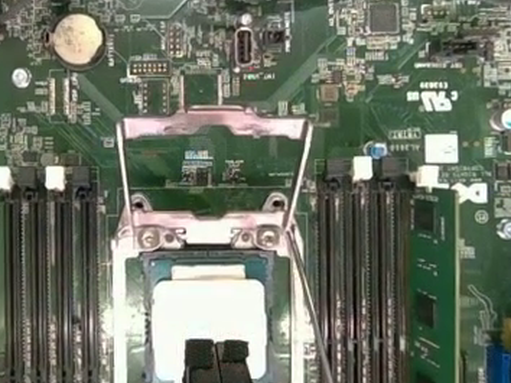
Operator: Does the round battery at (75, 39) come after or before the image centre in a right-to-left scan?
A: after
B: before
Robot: A
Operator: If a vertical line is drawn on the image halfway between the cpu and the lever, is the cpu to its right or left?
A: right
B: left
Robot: B
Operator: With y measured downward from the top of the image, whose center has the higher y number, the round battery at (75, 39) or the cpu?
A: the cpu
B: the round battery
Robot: A
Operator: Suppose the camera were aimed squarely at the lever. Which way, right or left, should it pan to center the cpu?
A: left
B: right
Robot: A
